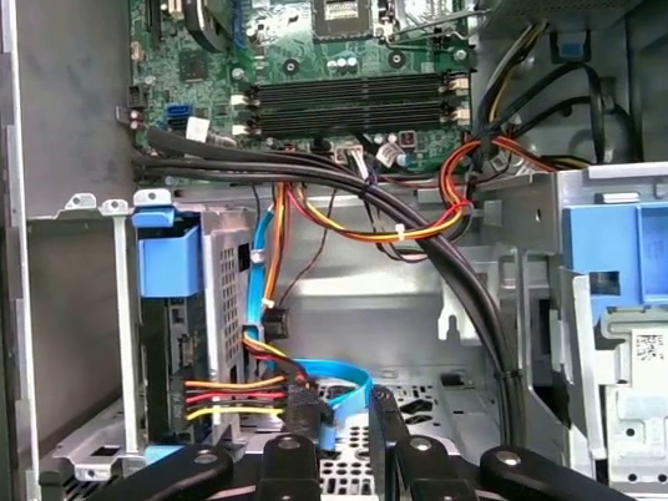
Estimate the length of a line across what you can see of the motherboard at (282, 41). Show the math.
True span ≈ 24.3 cm
Endpoints: (132, 41), (467, 41)
Apparent span = 467 - 132 = 335 px
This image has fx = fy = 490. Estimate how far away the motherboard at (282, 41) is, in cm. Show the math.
Distance from the camera = focal length * true span / apparent span = 490 * 24.3 / 335 = 35.5 cm
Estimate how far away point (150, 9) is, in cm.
35.7
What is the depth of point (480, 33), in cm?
33.8
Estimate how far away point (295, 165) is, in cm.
28.9
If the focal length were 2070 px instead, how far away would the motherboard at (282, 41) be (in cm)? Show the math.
Distance from the camera = focal length * true span / apparent span = 2070 * 24.3 / 335 = 150.2 cm
